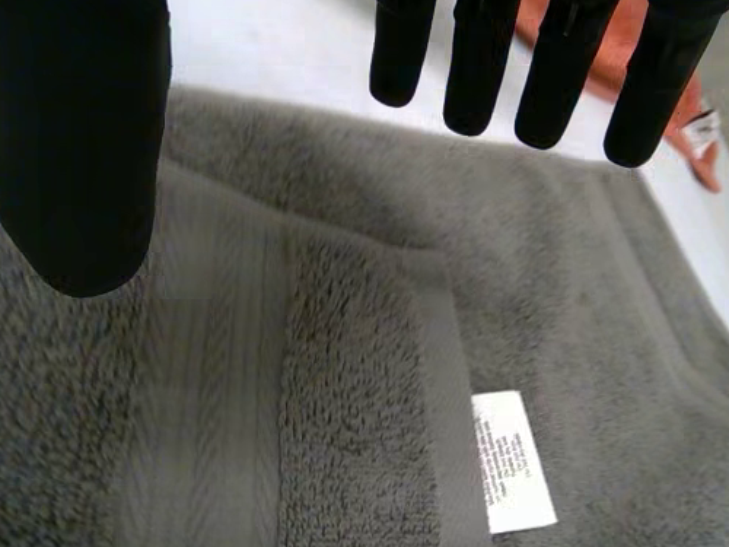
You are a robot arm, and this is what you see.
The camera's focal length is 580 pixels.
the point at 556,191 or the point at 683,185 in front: The point at 556,191.
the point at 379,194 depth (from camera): 11 inches.
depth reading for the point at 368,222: 10 inches.
